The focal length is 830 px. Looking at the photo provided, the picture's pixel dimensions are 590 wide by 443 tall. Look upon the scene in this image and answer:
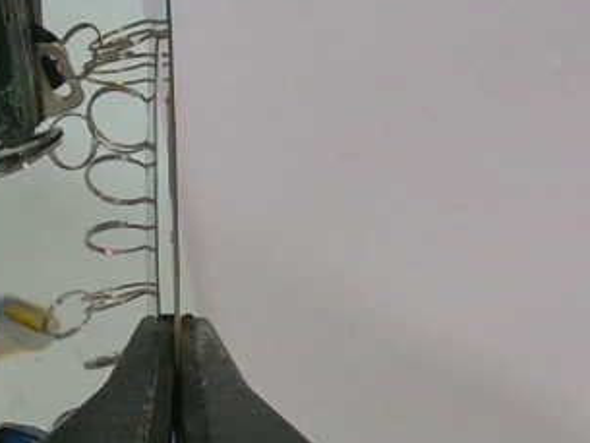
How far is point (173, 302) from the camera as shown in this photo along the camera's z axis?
2.511ft

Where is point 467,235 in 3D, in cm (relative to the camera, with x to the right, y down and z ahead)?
(14.1, 1.2, 72.9)

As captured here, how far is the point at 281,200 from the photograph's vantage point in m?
0.796

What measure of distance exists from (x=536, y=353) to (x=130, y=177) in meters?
0.378

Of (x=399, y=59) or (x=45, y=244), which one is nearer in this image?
(x=45, y=244)

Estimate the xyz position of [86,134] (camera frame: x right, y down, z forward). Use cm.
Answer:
(-18.2, -7.5, 70.5)

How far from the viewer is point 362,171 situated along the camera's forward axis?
0.769 metres

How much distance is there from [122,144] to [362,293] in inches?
10.00

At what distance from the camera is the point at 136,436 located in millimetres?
87

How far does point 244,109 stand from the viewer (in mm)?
822

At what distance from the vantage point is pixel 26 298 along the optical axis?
1.889 feet

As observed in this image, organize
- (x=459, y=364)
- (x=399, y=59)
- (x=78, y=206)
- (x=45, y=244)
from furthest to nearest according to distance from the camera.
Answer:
(x=399, y=59), (x=459, y=364), (x=78, y=206), (x=45, y=244)

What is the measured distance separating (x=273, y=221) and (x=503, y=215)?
0.207 m

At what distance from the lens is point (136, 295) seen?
2.293 feet

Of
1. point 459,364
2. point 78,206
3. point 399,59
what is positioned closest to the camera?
point 78,206

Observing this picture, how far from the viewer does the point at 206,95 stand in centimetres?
84.1

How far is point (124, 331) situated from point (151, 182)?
0.551 feet

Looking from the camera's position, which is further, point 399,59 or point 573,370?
point 399,59

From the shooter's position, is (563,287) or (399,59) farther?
(399,59)

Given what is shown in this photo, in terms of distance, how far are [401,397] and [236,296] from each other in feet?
0.591

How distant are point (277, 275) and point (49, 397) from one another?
0.278m

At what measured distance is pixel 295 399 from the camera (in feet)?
2.512

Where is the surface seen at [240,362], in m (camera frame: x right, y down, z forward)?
(-0.054, 0.134, 0.789)
